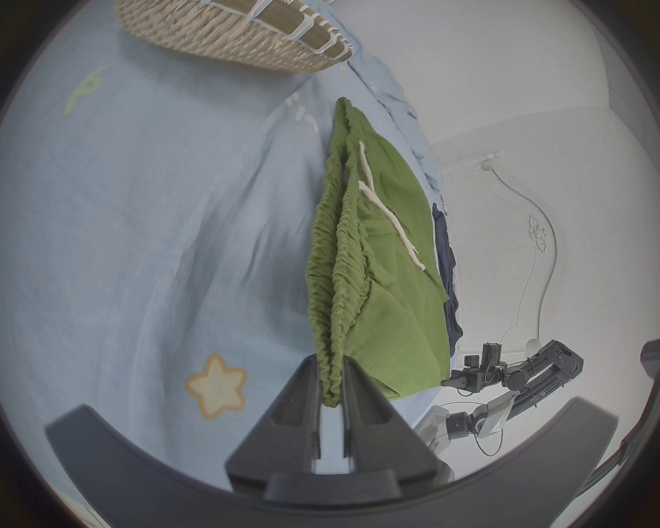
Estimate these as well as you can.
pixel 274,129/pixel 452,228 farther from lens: pixel 452,228
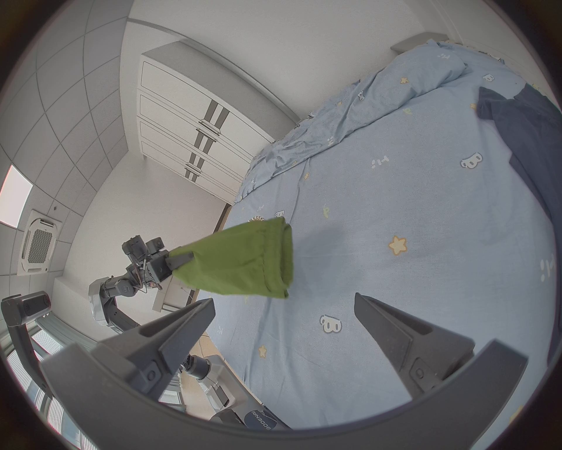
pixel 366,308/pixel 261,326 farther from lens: pixel 261,326
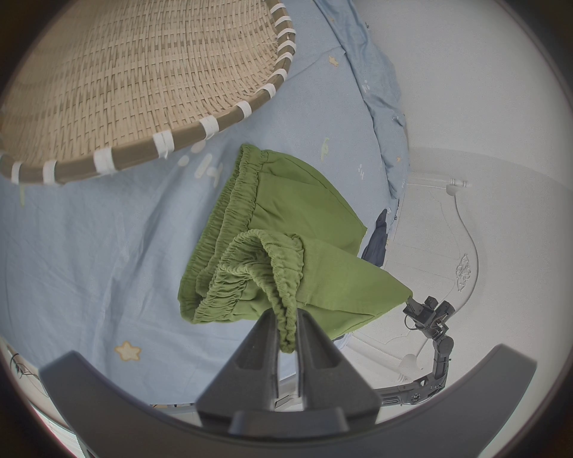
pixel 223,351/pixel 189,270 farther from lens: pixel 223,351
